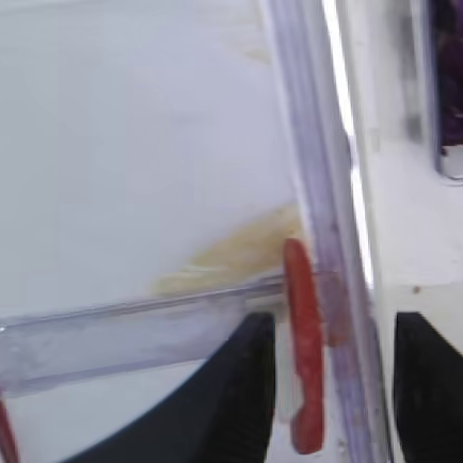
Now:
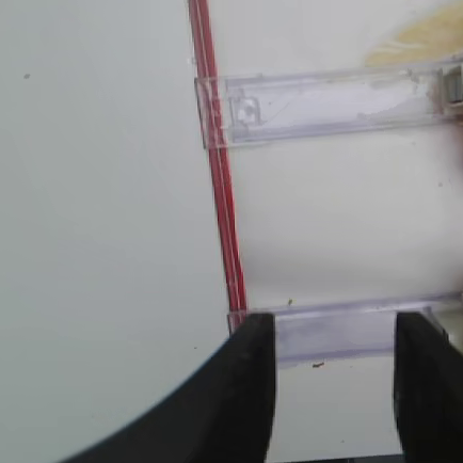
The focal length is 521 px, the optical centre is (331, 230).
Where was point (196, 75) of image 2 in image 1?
out of view
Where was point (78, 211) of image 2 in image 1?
out of view
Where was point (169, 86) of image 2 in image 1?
out of view
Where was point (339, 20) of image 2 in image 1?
[116, 250]
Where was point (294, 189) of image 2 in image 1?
[93, 428]
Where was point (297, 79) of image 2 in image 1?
[73, 316]
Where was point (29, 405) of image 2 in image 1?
out of view
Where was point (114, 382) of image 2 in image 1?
out of view
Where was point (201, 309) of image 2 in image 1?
out of view
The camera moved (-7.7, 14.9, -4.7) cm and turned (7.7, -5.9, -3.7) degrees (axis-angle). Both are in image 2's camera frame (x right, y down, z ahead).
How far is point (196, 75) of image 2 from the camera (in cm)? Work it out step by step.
Match in image 1: out of view, so can't triangulate
Depth by eye ≈ 29.1 cm
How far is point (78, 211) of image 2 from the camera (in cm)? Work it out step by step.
Match in image 1: out of view, so can't triangulate
Depth by eye ≈ 30.6 cm
